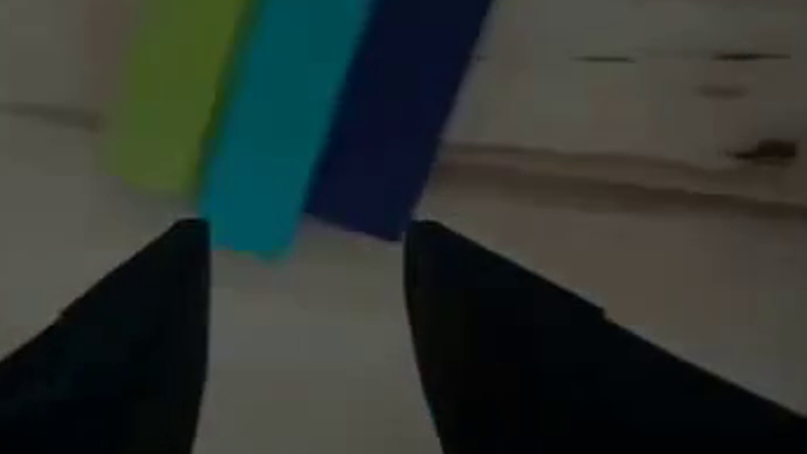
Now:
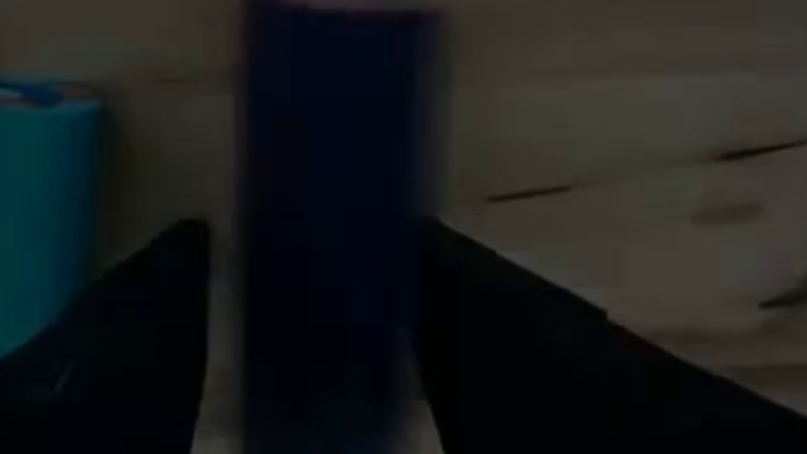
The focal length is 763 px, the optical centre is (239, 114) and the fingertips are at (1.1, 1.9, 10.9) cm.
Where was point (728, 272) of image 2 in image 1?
[714, 130]
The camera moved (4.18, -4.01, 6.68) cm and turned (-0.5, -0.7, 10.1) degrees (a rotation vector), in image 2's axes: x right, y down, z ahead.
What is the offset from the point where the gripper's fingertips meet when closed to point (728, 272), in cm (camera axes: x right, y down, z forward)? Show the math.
In image 1: (714, 130)
Lens distortion: small
Without the rotation = (714, 130) rotated by (0.5, 0.7, -10.1) degrees = (722, 38)
Shift in y = 38 - 272 = -234 px
Pixels from centre = 38 - 114 = -76 px
Depth = (focal length * move down - pixels from centre * move ahead) / shift = (763 * (-4.01) - (-76) * 6.68) / (-234) = (-3059.63 - (-507.68)) / (-234) = -2551.95 / (-234) = 10.9 cm
Right of the camera = (x - centre x) * depth / focal length = (728 - 239) * 10.9 / 763 = 7.0 cm
Down from the camera = (y - centre y) * depth / focal length = (272 - 114) * 10.9 / 763 = 2.3 cm
Offset = (right, down, depth) - fingertips = (7.0, 2.3, 10.9) - (1.1, 1.9, 10.9) = (5.9, 0.4, 0.0) cm
Would closing now pinch that exact spot? no
